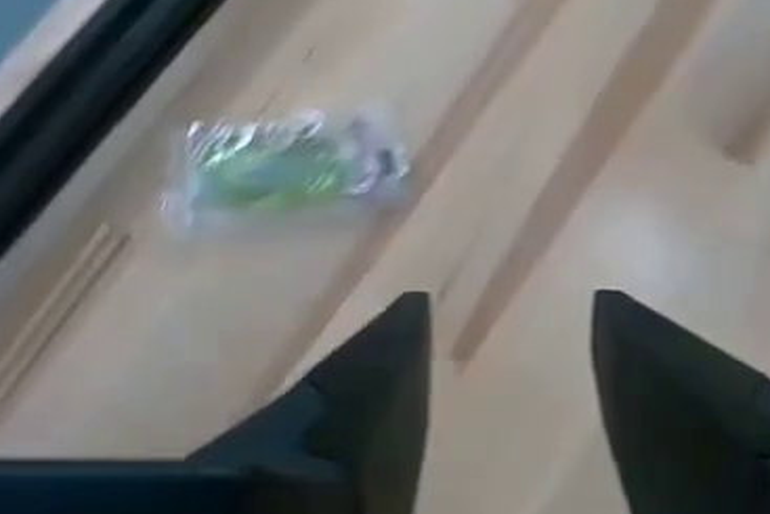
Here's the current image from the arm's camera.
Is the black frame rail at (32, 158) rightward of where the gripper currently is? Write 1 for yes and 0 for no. 0
